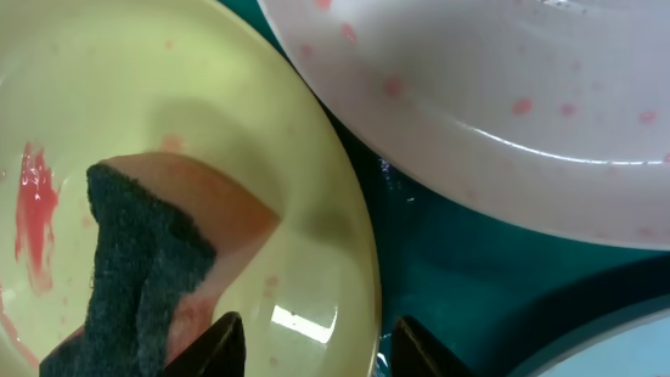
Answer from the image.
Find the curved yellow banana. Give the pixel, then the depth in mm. I can't answer that: there isn't a curved yellow banana in the photo.
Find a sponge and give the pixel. (x=139, y=276)
